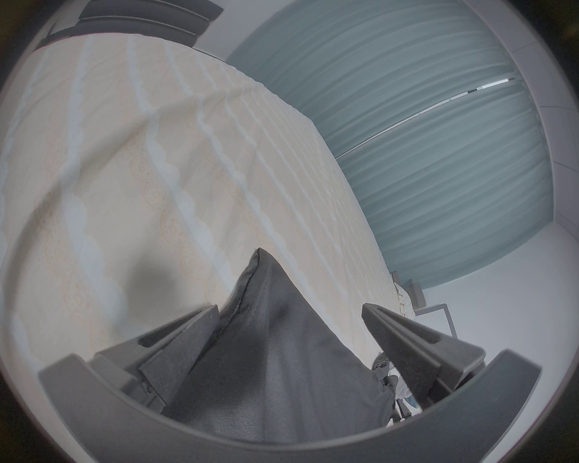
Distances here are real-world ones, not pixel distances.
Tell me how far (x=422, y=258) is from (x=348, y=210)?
135.1 cm

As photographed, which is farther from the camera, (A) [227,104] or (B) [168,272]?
(A) [227,104]

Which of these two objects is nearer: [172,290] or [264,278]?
[172,290]

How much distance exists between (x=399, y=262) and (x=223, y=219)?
5.771 feet

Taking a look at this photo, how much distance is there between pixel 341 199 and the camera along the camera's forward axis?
57.2cm

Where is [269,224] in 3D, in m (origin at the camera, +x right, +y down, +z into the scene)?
(-0.023, -0.009, 0.184)

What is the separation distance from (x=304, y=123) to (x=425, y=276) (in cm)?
186.9

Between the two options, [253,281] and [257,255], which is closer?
[253,281]

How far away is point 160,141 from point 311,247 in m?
0.23

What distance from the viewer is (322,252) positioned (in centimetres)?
26.6

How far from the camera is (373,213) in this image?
1.29 m

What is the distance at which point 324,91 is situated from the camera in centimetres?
101.8

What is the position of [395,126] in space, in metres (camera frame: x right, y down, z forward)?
(0.835, -0.825, 0.935)

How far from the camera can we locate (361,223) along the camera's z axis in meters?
0.74

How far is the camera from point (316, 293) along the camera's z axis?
20.4 centimetres

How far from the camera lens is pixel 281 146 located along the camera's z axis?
0.31m

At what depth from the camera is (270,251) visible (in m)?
0.17

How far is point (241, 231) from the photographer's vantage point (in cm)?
14.7

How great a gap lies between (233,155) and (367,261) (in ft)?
1.80

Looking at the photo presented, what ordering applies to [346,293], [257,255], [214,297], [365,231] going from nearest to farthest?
1. [214,297]
2. [257,255]
3. [346,293]
4. [365,231]

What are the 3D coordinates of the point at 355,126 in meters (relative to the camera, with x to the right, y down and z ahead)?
(0.542, -0.853, 1.057)

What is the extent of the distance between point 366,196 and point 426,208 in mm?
567

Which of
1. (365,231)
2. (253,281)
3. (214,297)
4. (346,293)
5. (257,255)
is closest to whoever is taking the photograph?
(214,297)
